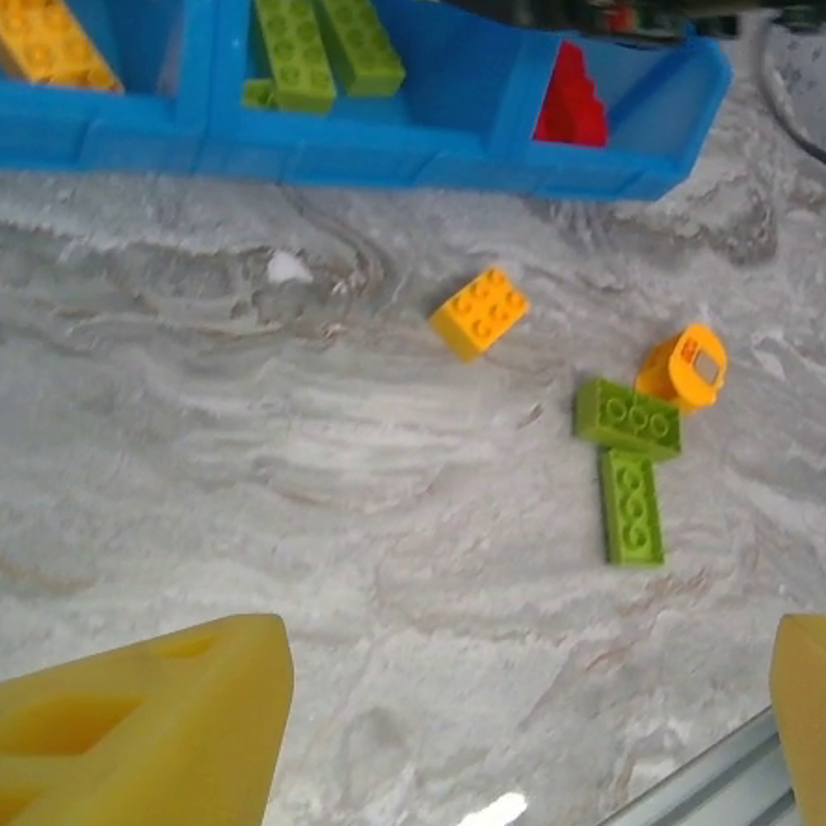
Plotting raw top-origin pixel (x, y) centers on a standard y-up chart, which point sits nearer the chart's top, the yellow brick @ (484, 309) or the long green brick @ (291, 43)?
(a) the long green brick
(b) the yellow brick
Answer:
b
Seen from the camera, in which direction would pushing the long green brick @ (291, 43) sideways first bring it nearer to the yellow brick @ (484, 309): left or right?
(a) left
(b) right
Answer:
b
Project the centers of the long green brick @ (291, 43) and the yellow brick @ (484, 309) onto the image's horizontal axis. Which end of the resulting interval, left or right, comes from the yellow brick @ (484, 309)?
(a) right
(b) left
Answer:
a
